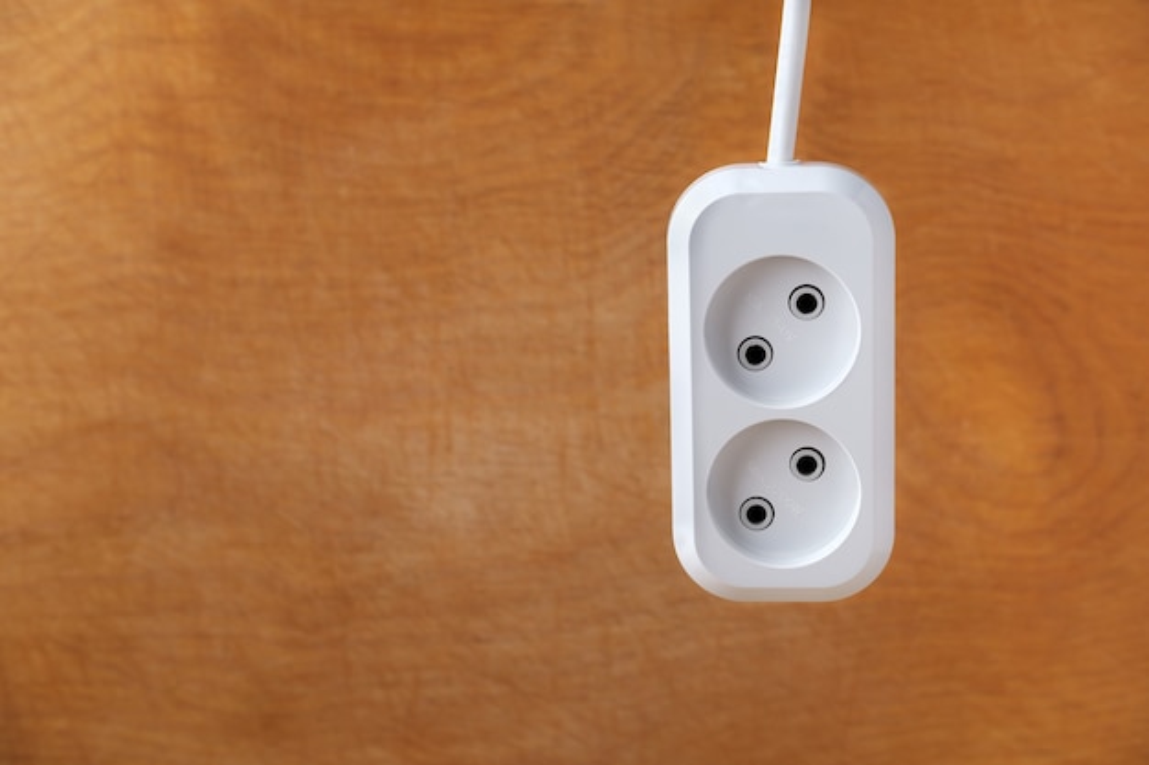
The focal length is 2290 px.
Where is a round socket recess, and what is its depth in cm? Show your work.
Location: (782, 329)
Opposite edges: (709, 307), (856, 354)
Apparent span = √((856 − 709)² + (354 − 307)²) = 154 px
Physical span ≈ 4.0 cm
Depth = focal length × physical span / apparent span = 2290 × 4.0 / 154 = 59.5 cm
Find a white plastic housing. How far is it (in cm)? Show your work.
Location: (782, 380)
Opposite edges: (779, 167), (786, 597)
Apparent span = √((786 − 779)² + (597 − 167)²) = 430 px
Physical span ≈ 11.2 cm
Depth = focal length × physical span / apparent span = 2290 × 11.2 / 430 = 59.6 cm
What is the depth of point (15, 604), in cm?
70.1
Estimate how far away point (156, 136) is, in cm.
67.5
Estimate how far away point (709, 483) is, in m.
0.600
